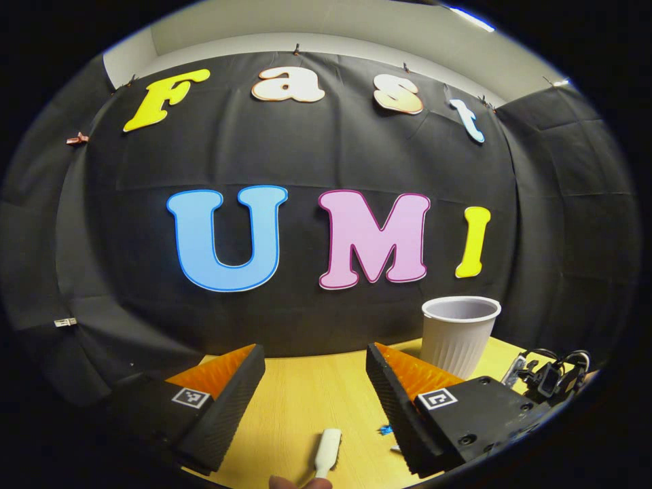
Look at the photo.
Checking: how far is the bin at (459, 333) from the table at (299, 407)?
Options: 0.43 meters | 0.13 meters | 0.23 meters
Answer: 0.43 meters
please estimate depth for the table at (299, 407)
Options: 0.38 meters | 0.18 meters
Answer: 0.38 meters
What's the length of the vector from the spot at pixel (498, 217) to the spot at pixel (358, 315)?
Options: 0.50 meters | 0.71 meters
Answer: 0.71 meters
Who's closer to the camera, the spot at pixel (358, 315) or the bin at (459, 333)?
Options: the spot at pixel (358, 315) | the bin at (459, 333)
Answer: the bin at (459, 333)
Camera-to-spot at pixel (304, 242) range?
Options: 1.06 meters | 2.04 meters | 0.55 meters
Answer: 0.55 meters
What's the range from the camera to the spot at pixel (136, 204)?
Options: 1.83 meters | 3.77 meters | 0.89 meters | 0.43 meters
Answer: 0.43 meters
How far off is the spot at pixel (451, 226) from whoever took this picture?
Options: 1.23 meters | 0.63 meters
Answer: 0.63 meters
